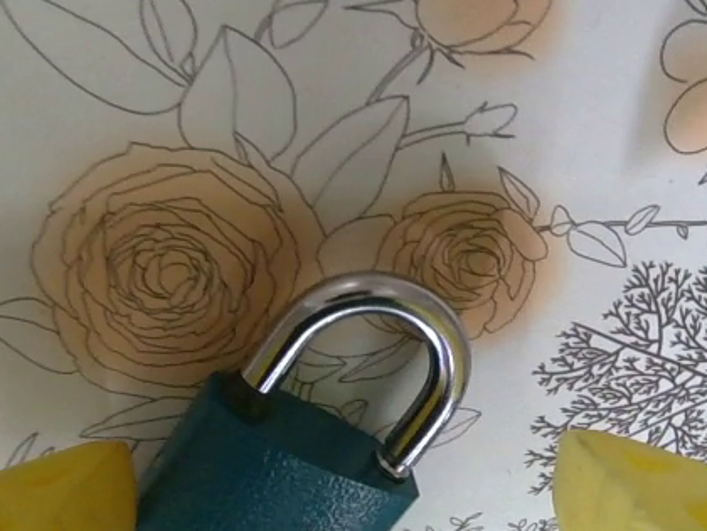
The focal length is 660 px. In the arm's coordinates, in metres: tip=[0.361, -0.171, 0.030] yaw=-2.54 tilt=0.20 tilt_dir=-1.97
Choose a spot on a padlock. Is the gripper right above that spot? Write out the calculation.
Padlock: at (270, 498)
Where the gripper would land: (345, 464)
Gap right in the image: about -0.011 m
Gap up in the image: about -0.003 m
Image right, in the arm's axes = (cos(yaw), sin(yaw)) = (cos(-2.54), sin(-2.54)) = (-0.824, -0.566)
Image up, in the arm's axes = (-sin(yaw), cos(yaw)) = (0.566, -0.824)
Move = gap right * image right + gap up * image up = -0.011 * (-0.824, -0.566) + (-0.003) * (0.566, -0.824) = (0.007, 0.009) m
Goal = tip + move = (0.361, -0.171) + (0.007, 0.009) = (0.368, -0.162) m
Distance to move = sqrt(0.007^2 + 0.009^2) = 0.011 m
Lined up (within 0.02 m)? 0.011 < 0.02, so yes
